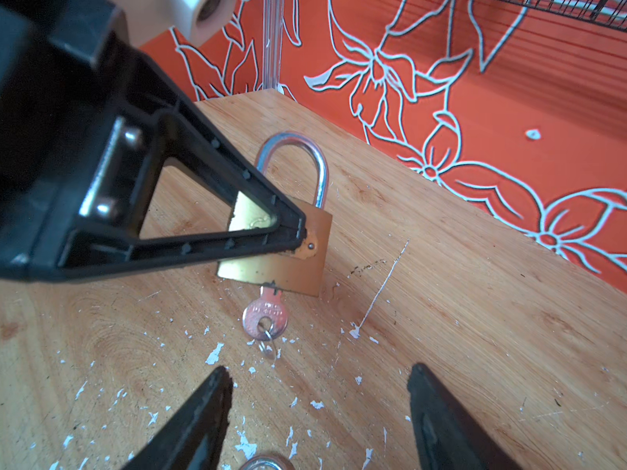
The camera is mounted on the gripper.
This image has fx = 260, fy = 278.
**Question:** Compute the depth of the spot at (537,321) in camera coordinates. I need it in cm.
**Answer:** 33.1 cm

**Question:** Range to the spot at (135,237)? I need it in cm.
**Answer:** 8.6 cm

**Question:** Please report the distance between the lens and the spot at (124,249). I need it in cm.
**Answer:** 7.9 cm

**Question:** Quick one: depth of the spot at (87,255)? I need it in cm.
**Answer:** 7.5 cm

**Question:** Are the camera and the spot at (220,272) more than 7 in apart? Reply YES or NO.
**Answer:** NO

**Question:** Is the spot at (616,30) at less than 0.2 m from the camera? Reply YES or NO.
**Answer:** NO

